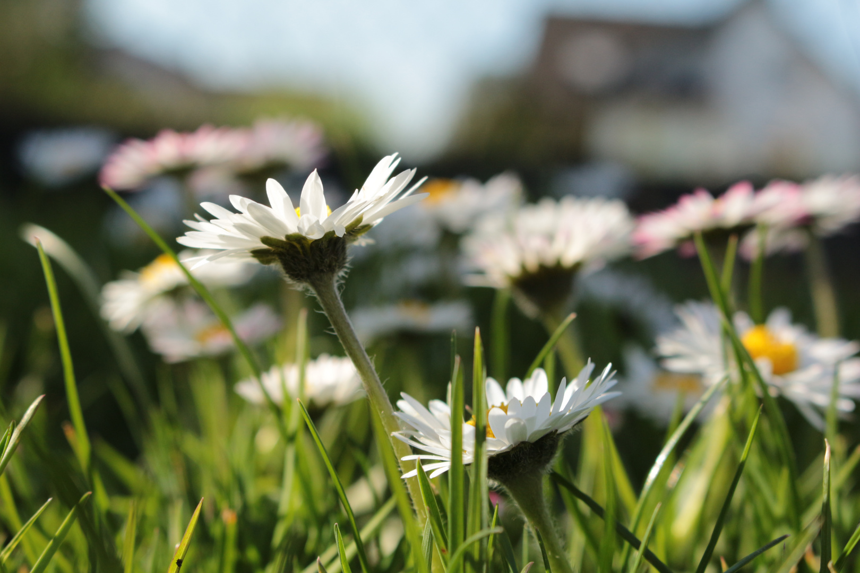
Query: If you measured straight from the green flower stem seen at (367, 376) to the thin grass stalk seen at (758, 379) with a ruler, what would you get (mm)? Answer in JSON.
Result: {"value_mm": 39}
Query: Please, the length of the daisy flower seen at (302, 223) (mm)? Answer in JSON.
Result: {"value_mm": 21}
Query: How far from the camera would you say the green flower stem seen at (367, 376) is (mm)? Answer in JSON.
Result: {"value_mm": 67}
